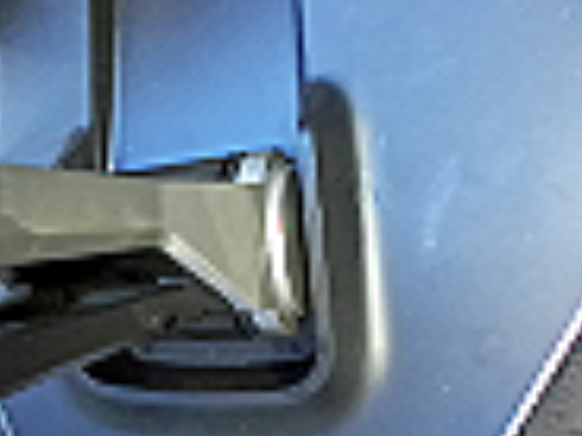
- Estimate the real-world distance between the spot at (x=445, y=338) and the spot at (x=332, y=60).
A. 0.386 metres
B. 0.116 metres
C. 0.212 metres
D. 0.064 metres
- C.
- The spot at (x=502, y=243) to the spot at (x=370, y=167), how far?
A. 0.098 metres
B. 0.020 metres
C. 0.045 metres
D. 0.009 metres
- A.
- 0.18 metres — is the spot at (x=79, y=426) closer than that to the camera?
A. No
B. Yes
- A.
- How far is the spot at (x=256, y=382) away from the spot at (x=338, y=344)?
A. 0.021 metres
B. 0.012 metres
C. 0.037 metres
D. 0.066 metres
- D.
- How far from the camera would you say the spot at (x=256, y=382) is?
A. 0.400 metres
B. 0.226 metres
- A.
